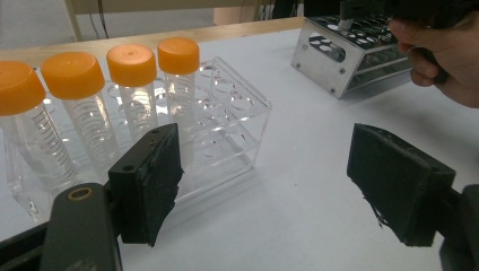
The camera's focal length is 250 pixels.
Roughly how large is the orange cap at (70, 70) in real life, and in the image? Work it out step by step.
True span ≈ 2.0 cm
Opposite edges: (65, 53), (80, 98)
Apparent span = √((80 - 65)² + (98 - 53)²) = 47 px
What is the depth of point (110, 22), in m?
2.019
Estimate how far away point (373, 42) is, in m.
0.310
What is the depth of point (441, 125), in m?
0.327
